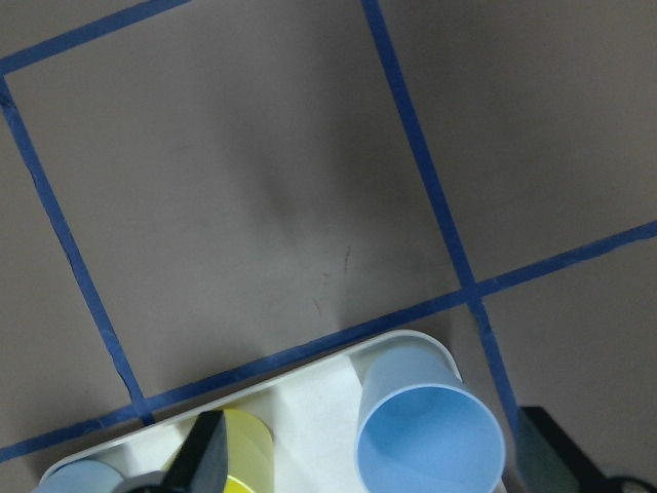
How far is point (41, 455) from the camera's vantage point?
1.096 feet

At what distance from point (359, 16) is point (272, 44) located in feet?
0.184

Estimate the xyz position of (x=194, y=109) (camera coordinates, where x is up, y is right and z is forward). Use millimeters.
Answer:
(87, -86, 299)

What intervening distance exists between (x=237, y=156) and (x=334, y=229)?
77 millimetres

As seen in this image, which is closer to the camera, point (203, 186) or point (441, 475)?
point (441, 475)

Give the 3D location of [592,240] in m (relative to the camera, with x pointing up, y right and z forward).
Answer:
(0.005, 0.171, 0.312)

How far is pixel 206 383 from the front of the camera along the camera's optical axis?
327 millimetres

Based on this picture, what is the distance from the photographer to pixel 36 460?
13.18 inches

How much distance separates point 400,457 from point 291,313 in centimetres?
11.3

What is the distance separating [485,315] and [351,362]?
0.095m

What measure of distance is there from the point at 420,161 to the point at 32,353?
0.291 meters

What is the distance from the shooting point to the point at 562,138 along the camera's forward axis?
0.990 feet

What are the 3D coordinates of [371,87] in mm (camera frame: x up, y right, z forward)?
(100, 25, 297)

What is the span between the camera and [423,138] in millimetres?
302

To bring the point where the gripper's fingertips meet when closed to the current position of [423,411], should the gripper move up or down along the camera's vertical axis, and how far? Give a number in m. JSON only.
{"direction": "down", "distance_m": 0.051}

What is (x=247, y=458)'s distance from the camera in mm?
264

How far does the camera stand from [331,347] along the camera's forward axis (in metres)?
0.323

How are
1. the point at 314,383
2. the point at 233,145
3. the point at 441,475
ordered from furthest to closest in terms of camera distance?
the point at 314,383, the point at 233,145, the point at 441,475

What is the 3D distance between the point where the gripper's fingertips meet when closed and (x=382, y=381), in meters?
0.108

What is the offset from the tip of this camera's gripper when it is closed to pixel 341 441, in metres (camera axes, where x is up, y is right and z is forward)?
(-0.077, -0.006, 0.171)

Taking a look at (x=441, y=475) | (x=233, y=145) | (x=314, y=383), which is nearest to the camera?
(x=441, y=475)

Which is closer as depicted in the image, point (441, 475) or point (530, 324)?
point (441, 475)

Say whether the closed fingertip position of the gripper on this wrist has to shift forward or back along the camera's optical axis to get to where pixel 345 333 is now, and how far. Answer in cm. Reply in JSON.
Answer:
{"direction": "forward", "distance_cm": 16.1}

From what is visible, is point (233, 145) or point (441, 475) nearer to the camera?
point (441, 475)

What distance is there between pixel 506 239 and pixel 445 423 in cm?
12.4

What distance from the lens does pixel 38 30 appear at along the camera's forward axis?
0.959 ft

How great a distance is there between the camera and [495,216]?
30.9 centimetres
